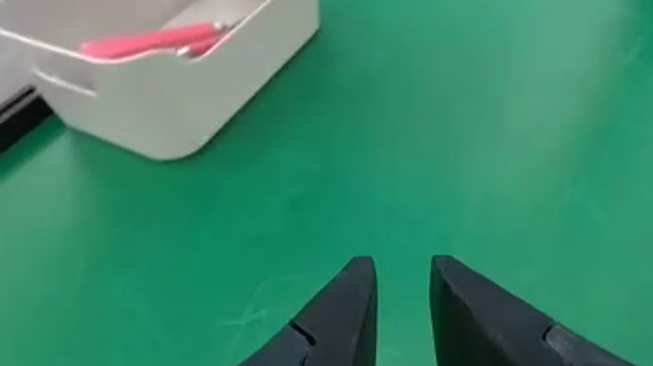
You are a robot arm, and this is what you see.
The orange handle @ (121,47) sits 29.3 centimetres from the camera.
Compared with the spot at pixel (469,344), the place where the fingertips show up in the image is higher.
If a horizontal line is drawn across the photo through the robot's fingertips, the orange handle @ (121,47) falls above it.
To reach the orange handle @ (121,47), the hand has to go left.
